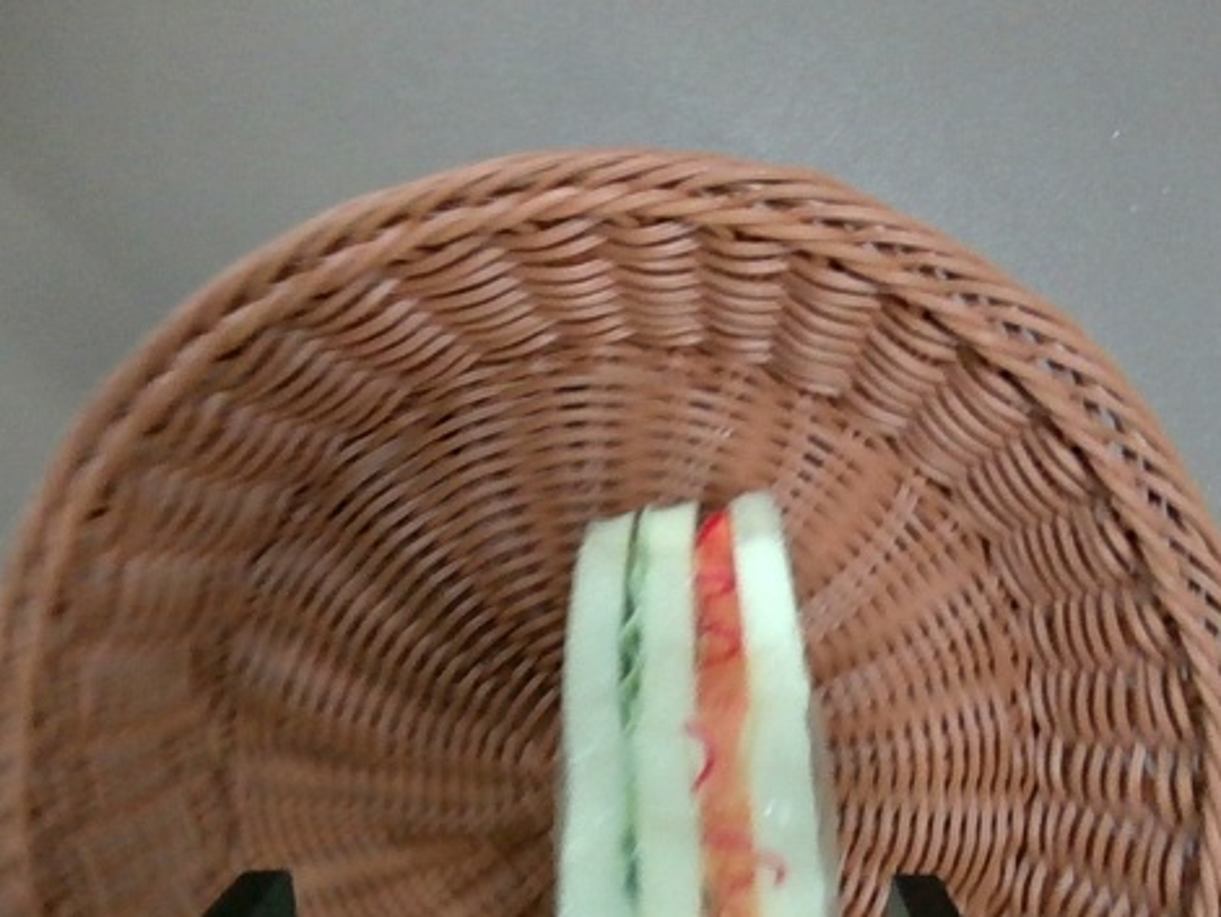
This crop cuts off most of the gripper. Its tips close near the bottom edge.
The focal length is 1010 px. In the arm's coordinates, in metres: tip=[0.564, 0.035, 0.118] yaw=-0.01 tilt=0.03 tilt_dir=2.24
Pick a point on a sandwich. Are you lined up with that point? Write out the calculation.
Sandwich: at (694, 840)
Going straight down, the gripper lands at: (615, 811)
Offset right in the image ~ 0.015 m
Offset up in the image ~ -0.003 m
Image right, in the arm's axes = (cos(yaw), sin(yaw)) = (cos(-0.01), sin(-0.01)) = (1.000, -0.010)
Image up, in the arm's axes = (-sin(yaw), cos(yaw)) = (0.010, 1.000)
Move = offset right * image right + offset up * image up = 0.015 * (1.000, -0.010) + (-0.003) * (0.010, 1.000) = (0.015, -0.003) m
Goal = tip + move = (0.564, 0.035) + (0.015, -0.003) = (0.579, 0.032) m
Length of the move = sqrt(0.015**2 + (-0.003)**2) = 0.015 m
Lined up (within 0.02 m)? 0.015 < 0.02, so yes
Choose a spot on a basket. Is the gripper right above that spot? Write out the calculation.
Basket: at (359, 450)
Going straight down, the gripper lands at: (615, 811)
Offset right in the image ~ -0.068 m
Offset up in the image ~ 0.068 m
Image right, in the arm's axes = (cos(yaw), sin(yaw)) = (cos(-0.01), sin(-0.01)) = (1.000, -0.010)
Image up, in the arm's axes = (-sin(yaw), cos(yaw)) = (0.010, 1.000)
Move = offset right * image right + offset up * image up = -0.068 * (1.000, -0.010) + 0.068 * (0.010, 1.000) = (-0.067, 0.069) m
Goal = tip + move = (0.564, 0.035) + (-0.067, 0.069) = (0.497, 0.104) m
Length of the move = sqrt((-0.067)**2 + 0.069**2) = 0.096 m
Lined up (within 0.02 m)? 0.096 >= 0.02, so no
